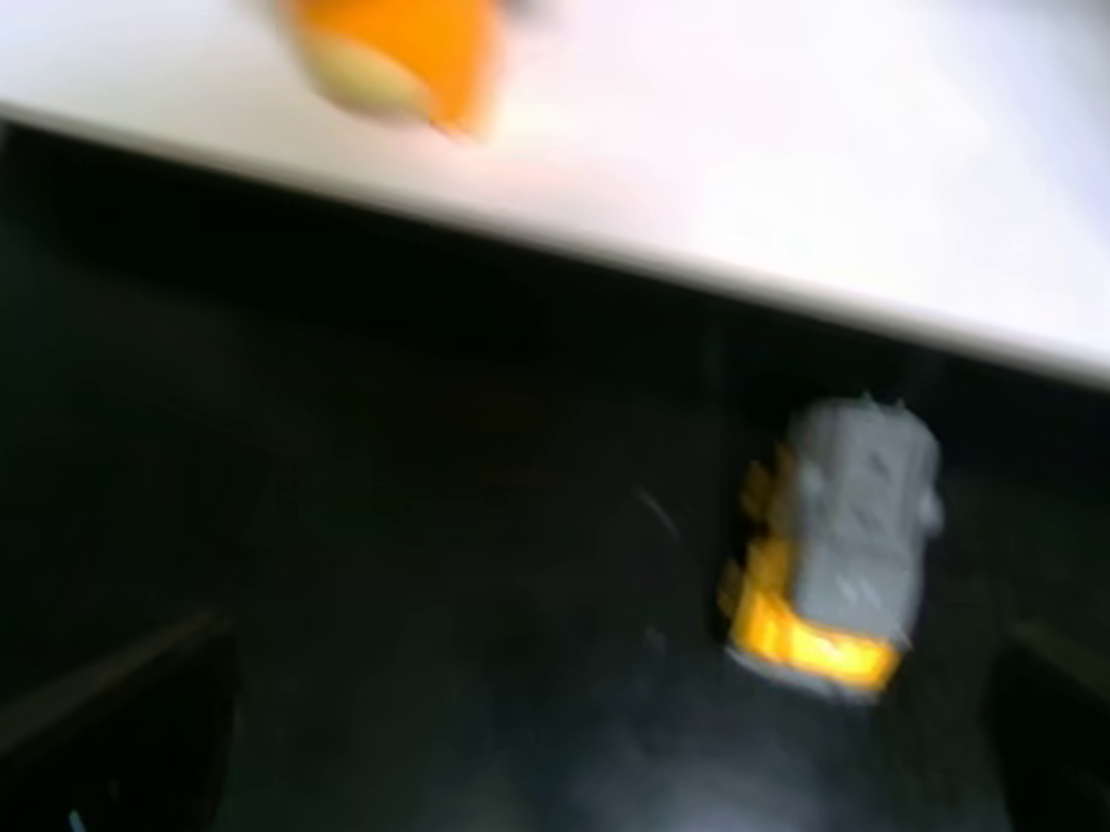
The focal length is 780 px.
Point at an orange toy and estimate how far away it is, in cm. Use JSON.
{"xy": [399, 51], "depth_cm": 22.5}
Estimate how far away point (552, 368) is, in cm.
35.0
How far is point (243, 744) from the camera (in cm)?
30.7
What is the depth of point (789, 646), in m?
0.28
